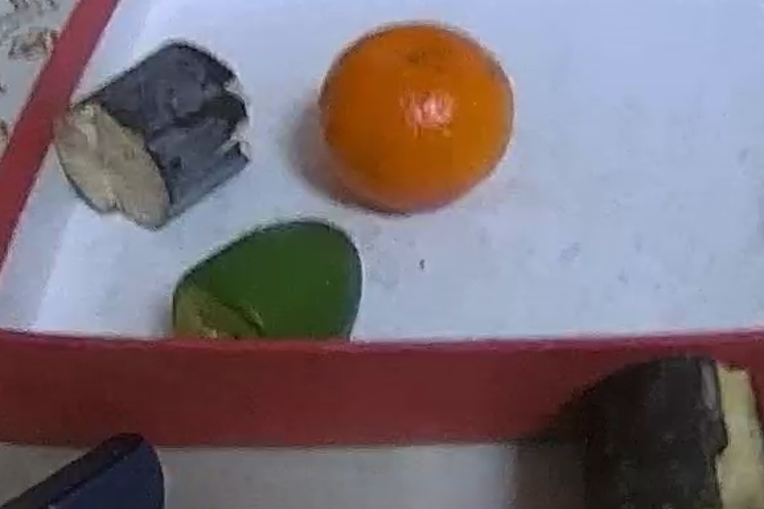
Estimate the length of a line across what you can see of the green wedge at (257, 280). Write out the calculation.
Physical size: about 3.4 cm
Endpoints: (179, 280), (361, 280)
Apparent size = 361 - 179 = 182 px
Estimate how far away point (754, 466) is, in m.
0.142
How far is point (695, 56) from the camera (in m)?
0.282
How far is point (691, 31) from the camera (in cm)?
29.4
